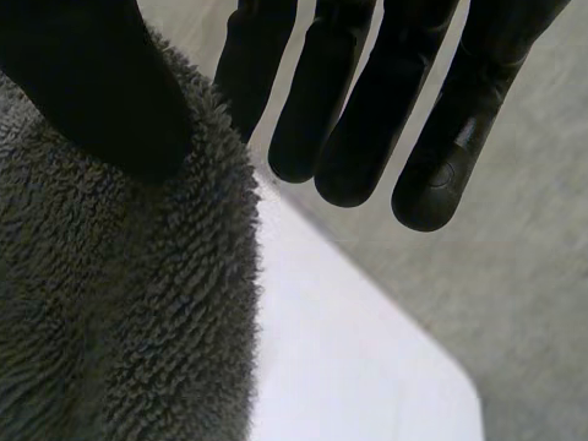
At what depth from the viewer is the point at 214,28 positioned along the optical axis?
0.68m

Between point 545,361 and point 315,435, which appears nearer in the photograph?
point 315,435

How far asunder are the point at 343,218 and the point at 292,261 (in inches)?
5.70

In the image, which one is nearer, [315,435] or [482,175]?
[315,435]

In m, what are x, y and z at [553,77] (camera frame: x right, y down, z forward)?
(0.308, -0.170, 0.580)

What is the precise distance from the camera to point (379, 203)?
679 mm

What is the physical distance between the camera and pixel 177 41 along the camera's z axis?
704mm

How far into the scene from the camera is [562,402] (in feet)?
2.21

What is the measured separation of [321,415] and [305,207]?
35.9 cm

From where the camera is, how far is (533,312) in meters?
0.66

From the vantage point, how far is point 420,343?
661mm

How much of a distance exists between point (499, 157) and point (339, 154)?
55.0 cm

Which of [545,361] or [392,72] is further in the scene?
[545,361]

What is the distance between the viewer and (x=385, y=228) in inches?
26.96

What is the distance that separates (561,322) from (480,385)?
0.470 ft

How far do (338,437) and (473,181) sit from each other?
385 mm

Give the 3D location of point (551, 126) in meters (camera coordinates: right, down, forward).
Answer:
(0.313, -0.114, 0.593)

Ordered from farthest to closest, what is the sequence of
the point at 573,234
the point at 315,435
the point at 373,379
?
the point at 573,234
the point at 373,379
the point at 315,435

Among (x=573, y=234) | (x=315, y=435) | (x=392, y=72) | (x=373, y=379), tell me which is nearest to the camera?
(x=392, y=72)

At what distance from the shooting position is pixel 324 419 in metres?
0.40

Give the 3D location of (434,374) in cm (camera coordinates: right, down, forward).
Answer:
(17.8, 19.5, 61.9)

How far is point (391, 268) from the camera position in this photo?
69.7cm

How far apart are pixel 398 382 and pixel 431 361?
0.12m
